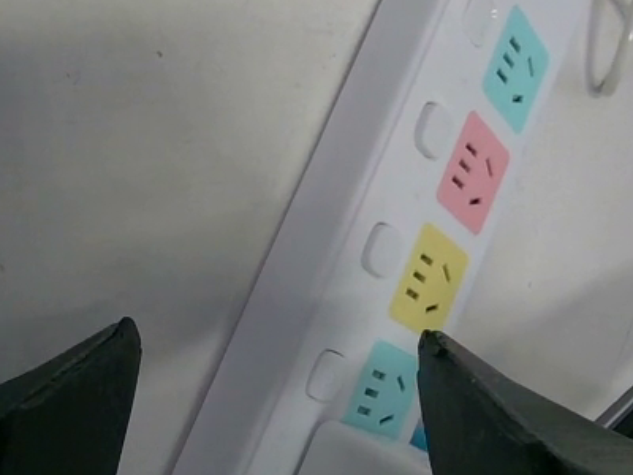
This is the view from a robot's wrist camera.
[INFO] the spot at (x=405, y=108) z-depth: 0.187 m
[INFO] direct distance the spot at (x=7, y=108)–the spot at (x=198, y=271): 0.068 m
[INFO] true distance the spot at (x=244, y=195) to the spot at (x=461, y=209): 0.077 m
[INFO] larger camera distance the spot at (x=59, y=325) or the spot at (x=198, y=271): The spot at (x=198, y=271)
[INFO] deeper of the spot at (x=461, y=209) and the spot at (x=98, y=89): The spot at (x=461, y=209)
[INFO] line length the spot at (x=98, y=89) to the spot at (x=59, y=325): 0.060 m
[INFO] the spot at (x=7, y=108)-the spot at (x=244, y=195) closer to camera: The spot at (x=7, y=108)
